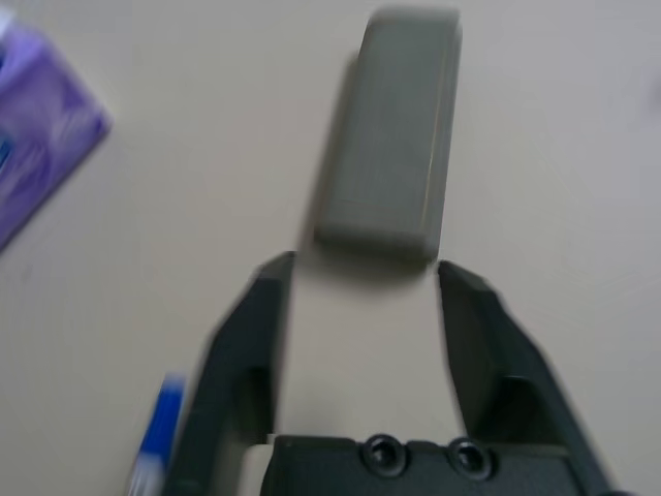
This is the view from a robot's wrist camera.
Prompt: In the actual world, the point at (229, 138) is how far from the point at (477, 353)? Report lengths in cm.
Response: roughly 20.1 centimetres

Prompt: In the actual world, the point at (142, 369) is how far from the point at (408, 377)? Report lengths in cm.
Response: roughly 12.5 centimetres

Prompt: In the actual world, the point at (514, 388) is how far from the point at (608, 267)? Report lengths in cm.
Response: roughly 16.4 centimetres

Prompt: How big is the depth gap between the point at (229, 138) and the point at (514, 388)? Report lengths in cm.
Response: Looks like 16.4 centimetres.

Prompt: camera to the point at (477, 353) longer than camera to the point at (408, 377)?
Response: No

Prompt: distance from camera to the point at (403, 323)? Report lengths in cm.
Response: Somewhere near 19.6 centimetres.

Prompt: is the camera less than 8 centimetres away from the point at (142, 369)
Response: No

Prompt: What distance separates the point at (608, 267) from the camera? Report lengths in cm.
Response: I'd say 20.5 centimetres.

